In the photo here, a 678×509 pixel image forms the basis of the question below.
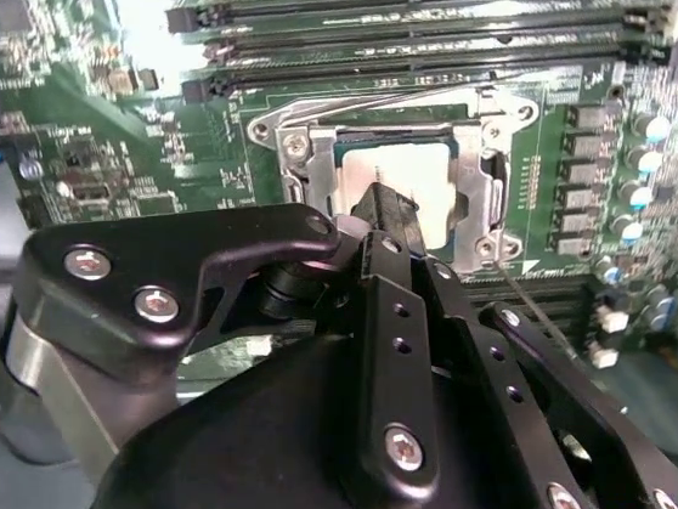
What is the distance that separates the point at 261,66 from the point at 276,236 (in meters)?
0.09

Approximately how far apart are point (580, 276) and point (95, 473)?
0.20 meters

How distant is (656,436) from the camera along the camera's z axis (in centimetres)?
19.2

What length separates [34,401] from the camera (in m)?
0.08

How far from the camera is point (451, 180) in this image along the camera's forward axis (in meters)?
0.17

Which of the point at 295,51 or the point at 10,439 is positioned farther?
the point at 10,439

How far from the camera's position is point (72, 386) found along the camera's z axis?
66 millimetres

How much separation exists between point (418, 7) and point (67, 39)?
11.7 cm

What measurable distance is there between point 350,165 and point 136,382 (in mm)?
120

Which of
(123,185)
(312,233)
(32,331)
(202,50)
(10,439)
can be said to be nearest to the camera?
(32,331)

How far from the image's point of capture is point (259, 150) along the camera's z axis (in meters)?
0.18

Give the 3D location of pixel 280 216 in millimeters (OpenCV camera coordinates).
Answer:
(-13, -8, 108)

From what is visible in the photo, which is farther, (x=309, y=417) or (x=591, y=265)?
(x=591, y=265)

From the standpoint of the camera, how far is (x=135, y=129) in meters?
0.17

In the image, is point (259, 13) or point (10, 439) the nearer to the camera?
point (259, 13)

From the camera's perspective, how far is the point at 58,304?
0.07 m

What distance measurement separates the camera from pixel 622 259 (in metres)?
0.20

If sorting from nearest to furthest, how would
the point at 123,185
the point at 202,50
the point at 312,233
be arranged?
1. the point at 312,233
2. the point at 202,50
3. the point at 123,185

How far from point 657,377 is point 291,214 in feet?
0.66

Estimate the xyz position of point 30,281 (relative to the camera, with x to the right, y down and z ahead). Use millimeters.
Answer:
(-42, 4, 66)

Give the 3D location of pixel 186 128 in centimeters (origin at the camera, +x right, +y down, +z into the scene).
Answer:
(-5.5, -4.6, 17.4)

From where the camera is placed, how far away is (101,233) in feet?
0.25

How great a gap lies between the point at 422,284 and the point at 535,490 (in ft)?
0.20
